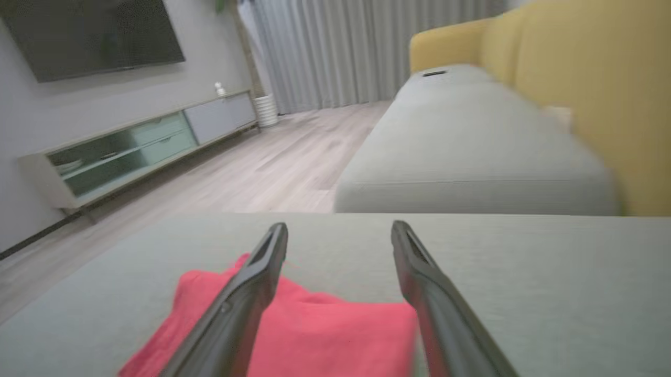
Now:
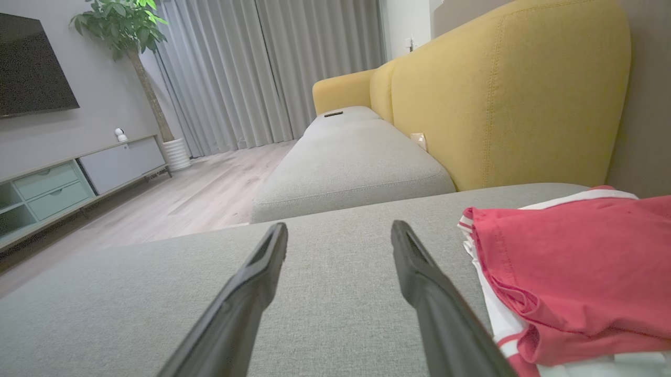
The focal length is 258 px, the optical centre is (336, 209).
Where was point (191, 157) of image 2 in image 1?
[278, 114]
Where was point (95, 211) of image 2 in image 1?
[196, 159]
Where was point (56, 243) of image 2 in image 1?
[165, 185]
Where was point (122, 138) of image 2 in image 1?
[221, 92]
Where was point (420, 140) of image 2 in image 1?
[562, 118]
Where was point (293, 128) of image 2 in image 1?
[382, 87]
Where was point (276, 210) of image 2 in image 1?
[367, 194]
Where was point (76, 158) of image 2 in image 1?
[182, 109]
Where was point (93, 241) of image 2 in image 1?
[193, 188]
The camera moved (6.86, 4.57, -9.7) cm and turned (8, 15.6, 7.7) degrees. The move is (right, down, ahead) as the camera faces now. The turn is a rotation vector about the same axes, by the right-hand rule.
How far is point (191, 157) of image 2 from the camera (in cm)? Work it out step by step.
In image 1: (278, 114)
Lens distortion: small
With the camera's turn undone = (278, 114) rotated by (-8, -15.6, -7.7) degrees = (190, 159)
Parallax in y = 159 - 157 = 2 px, too small to triangulate
Depth ≈ 402.2 cm
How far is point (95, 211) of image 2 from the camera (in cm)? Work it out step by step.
In image 1: (196, 159)
Lens distortion: too large to triangulate
Depth ≈ 222.7 cm
